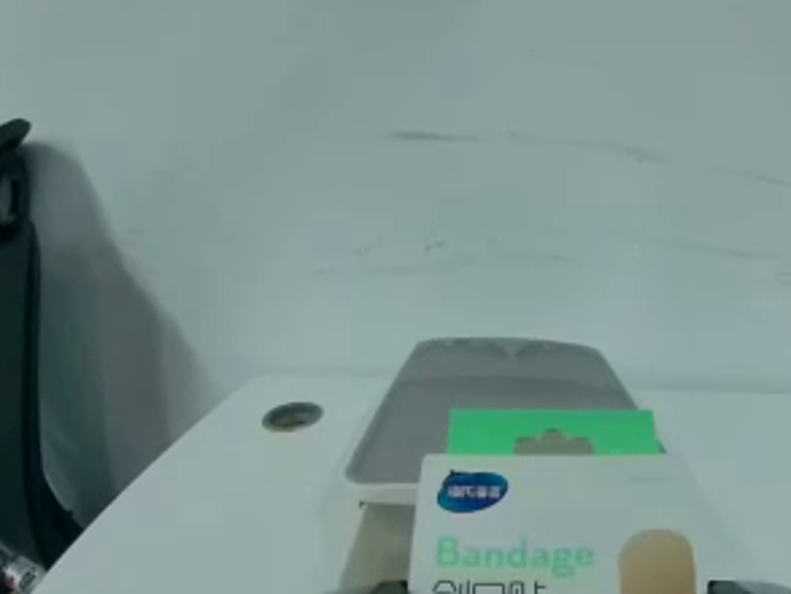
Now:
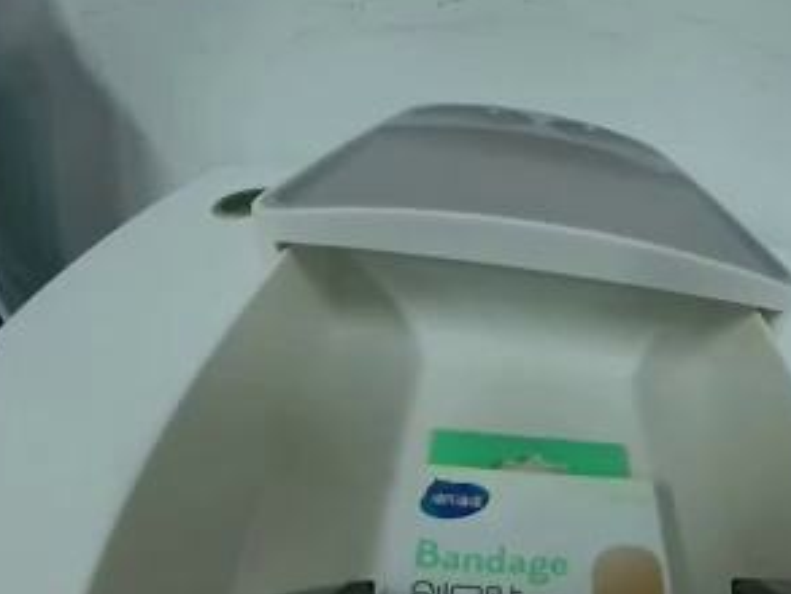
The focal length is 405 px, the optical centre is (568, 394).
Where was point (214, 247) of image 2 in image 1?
[272, 460]
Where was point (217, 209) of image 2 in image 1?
[266, 422]
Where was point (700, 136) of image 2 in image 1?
[640, 323]
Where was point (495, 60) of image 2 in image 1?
[472, 291]
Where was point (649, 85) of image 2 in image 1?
[593, 292]
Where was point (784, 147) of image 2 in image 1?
[710, 316]
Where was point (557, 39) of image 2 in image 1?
[517, 269]
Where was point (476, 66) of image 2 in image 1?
[458, 296]
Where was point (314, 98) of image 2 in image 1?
[333, 325]
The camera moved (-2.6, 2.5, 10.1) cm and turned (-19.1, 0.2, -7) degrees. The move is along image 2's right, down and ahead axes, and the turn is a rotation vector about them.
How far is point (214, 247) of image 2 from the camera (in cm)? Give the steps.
In image 1: (272, 460)
Lens distortion: too large to triangulate
Estimated depth ≈ 23.4 cm
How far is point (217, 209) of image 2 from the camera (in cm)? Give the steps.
In image 1: (266, 422)
Lens distortion: too large to triangulate
Estimated depth ≈ 27.1 cm
